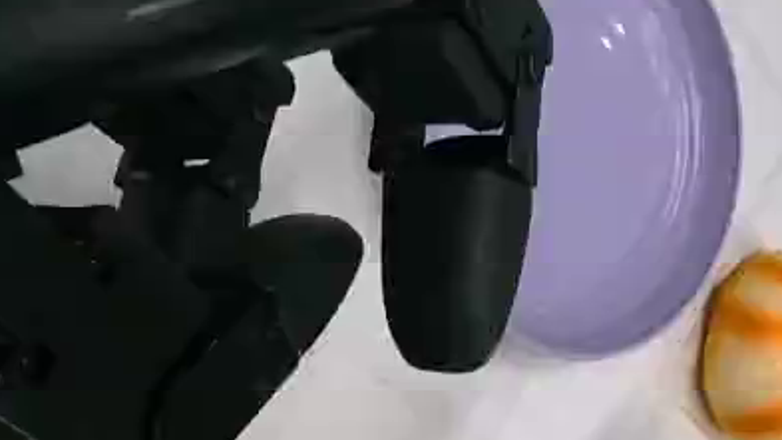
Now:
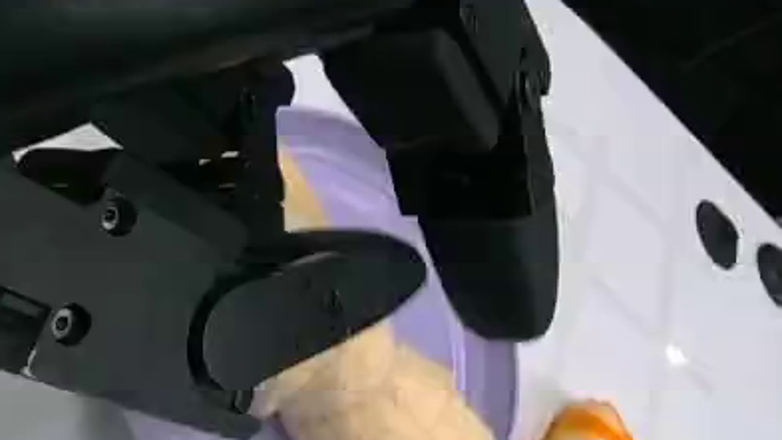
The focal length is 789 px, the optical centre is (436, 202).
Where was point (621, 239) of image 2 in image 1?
out of view
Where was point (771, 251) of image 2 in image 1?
out of view
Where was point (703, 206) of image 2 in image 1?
out of view
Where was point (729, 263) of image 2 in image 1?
out of view
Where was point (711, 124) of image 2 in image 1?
out of view
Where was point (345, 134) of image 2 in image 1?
out of view
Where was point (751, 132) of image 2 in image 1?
out of view
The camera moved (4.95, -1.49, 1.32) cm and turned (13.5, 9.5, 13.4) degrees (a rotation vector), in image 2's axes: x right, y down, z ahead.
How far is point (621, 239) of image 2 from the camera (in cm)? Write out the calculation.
Match in image 1: out of view, so can't triangulate
Estimated depth: about 53.9 cm
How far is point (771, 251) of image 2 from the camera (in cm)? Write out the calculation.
Match in image 1: out of view, so can't triangulate
Estimated depth: about 68.7 cm
